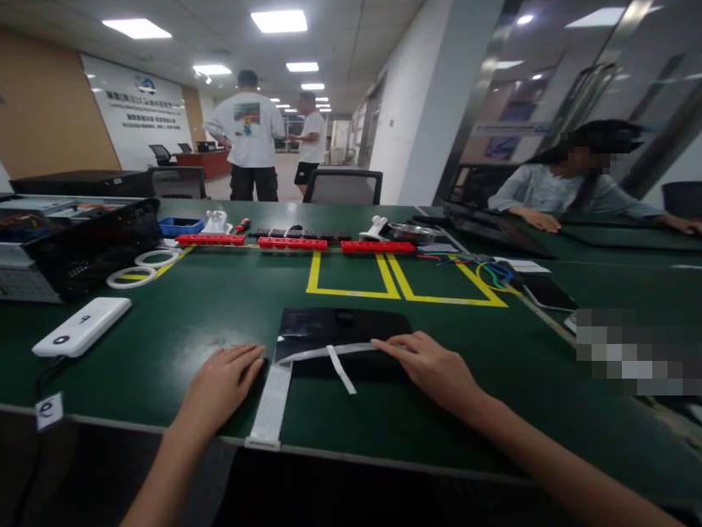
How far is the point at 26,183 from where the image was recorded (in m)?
0.799

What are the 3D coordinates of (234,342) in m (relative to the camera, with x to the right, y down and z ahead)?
(-0.187, 0.169, 0.413)

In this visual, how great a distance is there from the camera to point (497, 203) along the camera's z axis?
143.9 centimetres

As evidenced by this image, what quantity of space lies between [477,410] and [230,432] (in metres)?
0.269

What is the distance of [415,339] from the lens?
38.1 centimetres

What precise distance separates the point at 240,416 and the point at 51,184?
1.366 m

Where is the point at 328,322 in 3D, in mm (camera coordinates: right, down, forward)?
(-43, 135, 478)

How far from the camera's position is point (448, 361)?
35.8 centimetres

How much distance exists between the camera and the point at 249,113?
6.972ft

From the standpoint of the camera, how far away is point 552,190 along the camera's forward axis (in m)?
1.519

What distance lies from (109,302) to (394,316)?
509mm

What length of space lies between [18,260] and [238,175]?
254.3 centimetres

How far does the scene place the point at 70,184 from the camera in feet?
2.830

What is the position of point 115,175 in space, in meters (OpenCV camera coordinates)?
(-1.015, -0.512, 0.961)

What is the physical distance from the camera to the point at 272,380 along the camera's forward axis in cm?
35.2

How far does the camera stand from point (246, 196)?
279.7 cm
